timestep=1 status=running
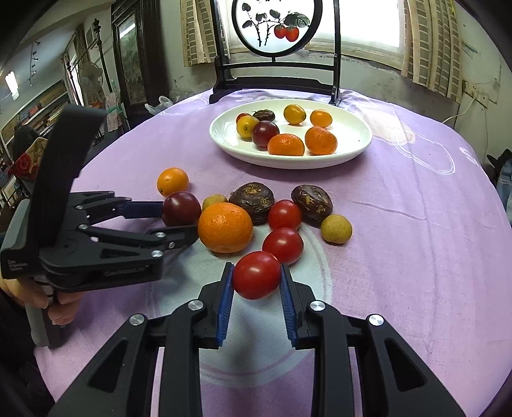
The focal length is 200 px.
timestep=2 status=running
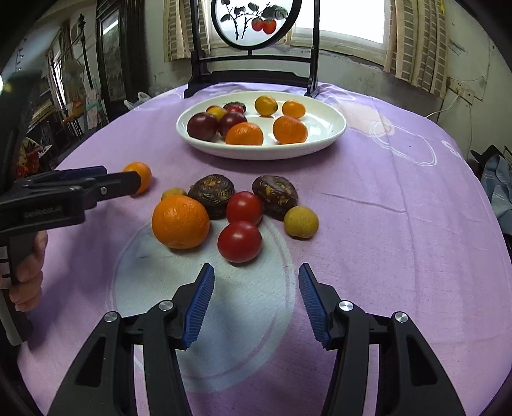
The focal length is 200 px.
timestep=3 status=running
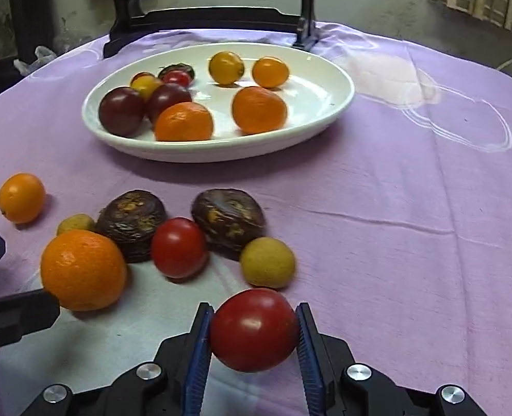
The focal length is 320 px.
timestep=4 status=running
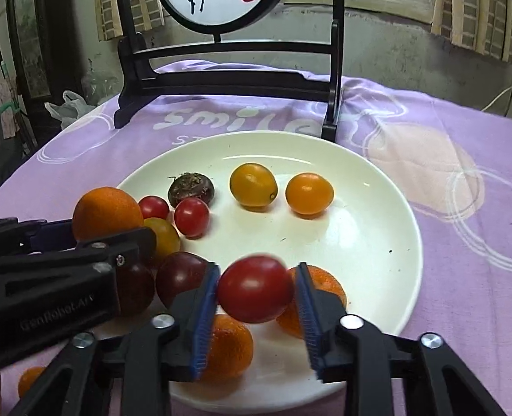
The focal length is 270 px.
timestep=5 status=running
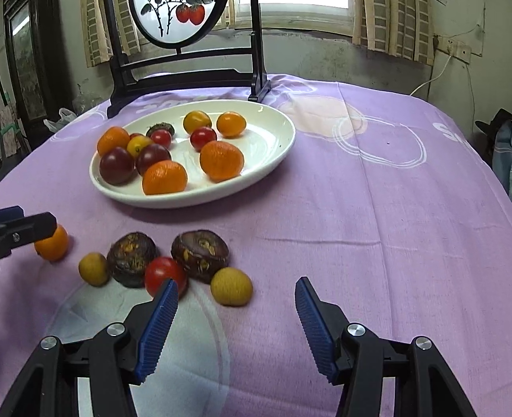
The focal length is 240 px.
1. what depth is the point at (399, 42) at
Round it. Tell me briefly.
Roughly 24 inches.
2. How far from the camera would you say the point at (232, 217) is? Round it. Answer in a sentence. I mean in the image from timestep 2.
That's 6 inches.
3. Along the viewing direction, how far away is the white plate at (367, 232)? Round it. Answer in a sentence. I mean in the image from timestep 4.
I'd estimate 8 inches.
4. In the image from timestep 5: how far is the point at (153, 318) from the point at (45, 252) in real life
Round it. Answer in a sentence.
That's roughly 7 inches.
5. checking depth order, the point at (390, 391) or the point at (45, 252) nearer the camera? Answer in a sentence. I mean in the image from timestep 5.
The point at (390, 391) sits closer.
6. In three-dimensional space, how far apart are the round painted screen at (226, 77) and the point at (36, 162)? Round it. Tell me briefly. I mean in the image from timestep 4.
Straight line: 13 inches.
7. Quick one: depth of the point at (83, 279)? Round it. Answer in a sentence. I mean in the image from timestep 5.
Its depth is about 7 inches.
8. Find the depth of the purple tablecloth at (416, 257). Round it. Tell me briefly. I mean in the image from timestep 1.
Estimated at 6 inches.
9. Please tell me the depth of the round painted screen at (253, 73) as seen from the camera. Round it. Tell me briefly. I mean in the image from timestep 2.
Looks like 17 inches.
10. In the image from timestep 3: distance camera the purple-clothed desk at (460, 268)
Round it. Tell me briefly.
About 6 inches.
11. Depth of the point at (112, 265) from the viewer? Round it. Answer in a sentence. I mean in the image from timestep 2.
It's 6 inches away.
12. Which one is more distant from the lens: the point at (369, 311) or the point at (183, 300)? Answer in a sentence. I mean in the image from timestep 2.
The point at (369, 311) is further.
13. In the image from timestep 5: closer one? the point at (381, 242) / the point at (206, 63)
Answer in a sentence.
The point at (381, 242) sits closer.
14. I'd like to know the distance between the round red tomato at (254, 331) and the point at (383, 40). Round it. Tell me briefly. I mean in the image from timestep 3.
22 inches
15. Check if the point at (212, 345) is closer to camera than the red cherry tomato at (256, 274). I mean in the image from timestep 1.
yes
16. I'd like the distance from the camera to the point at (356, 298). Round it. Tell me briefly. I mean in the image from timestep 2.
Maybe 5 inches.
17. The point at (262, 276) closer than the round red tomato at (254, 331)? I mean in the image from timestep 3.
no
